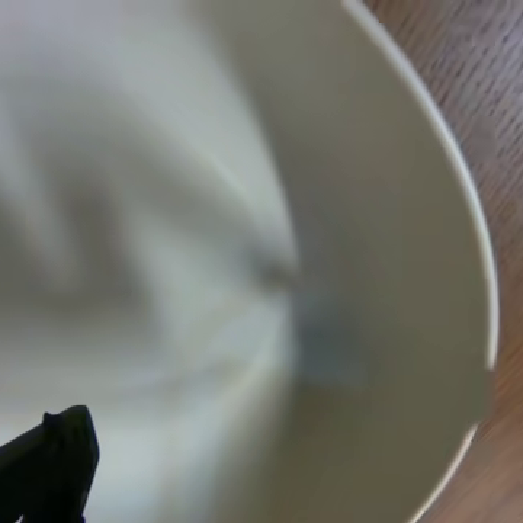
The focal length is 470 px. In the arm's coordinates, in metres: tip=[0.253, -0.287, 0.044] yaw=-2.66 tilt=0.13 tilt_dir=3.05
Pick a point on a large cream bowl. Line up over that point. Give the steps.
Large cream bowl: at (135, 218)
Going straight down, the gripper lands at: (287, 293)
Offset right in the image: about -0.040 m
Offset up in the image: about 0.025 m
Image right, in the arm's axes = (cos(yaw), sin(yaw)) = (cos(-2.66), sin(-2.66)) = (-0.886, -0.463)
Image up, in the arm's axes = (-sin(yaw), cos(yaw)) = (0.463, -0.886)
Move = offset right * image right + offset up * image up = -0.040 * (-0.886, -0.463) + 0.025 * (0.463, -0.886) = (0.047, -0.004) m
Target = tip + move = (0.253, -0.287) + (0.047, -0.004) = (0.300, -0.291) m
Length of the move = sqrt(0.047^2 + (-0.004)^2) = 0.047 m
Lined up already (within 0.02 m)? 0.047 >= 0.02, so no
